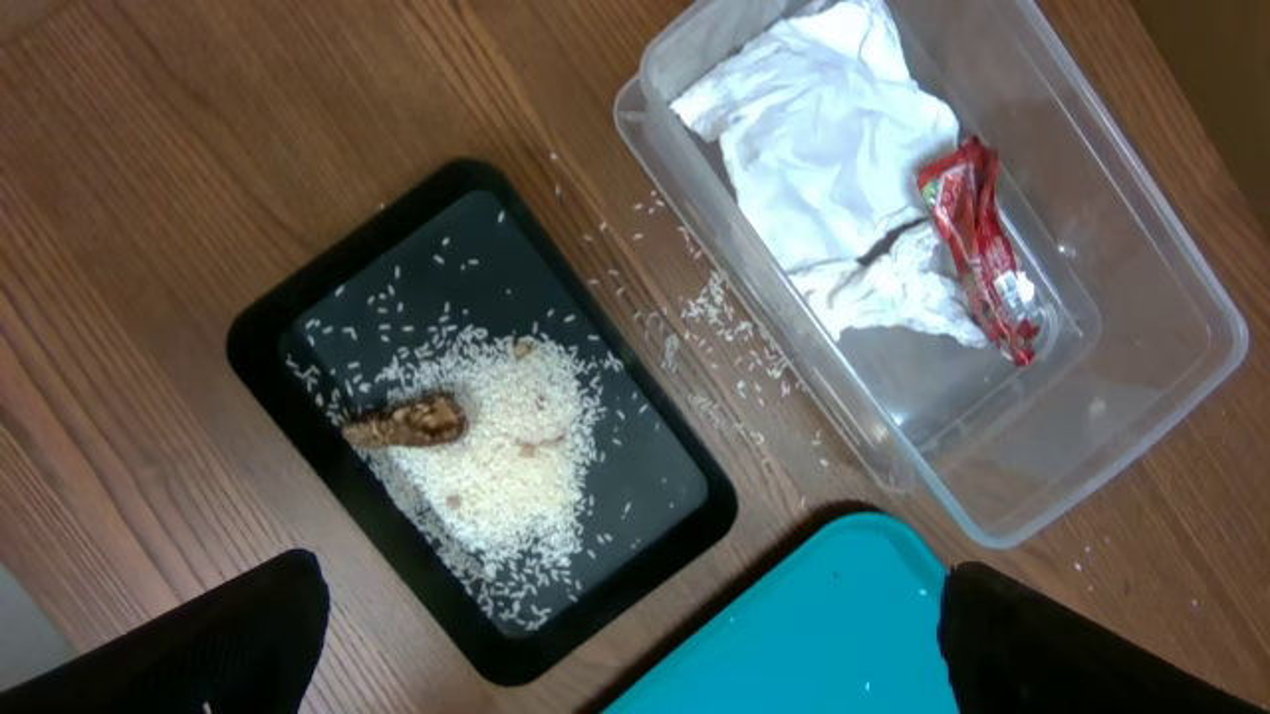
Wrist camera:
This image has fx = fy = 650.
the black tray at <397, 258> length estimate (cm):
28.9
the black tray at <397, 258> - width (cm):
19.6
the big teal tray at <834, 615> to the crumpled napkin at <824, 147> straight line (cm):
30.0
